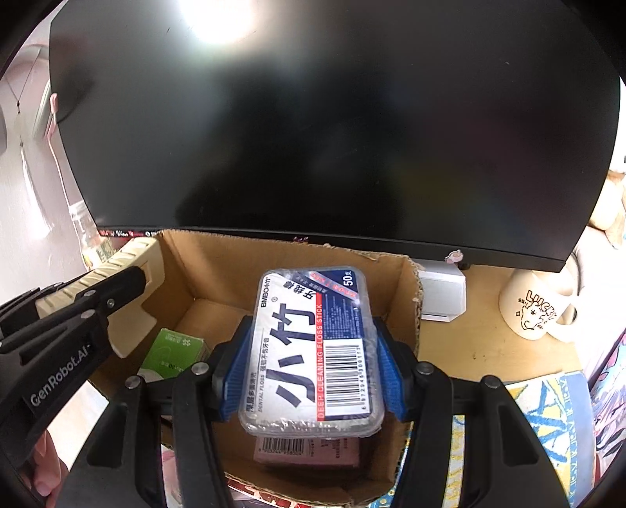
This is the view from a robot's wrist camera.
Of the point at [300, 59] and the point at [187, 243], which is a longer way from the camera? The point at [187, 243]
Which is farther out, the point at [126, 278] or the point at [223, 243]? The point at [223, 243]
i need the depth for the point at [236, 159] Approximately 160 mm
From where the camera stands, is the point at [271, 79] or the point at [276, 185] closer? The point at [271, 79]
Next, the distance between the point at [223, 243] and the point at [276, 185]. Approximately 69 mm
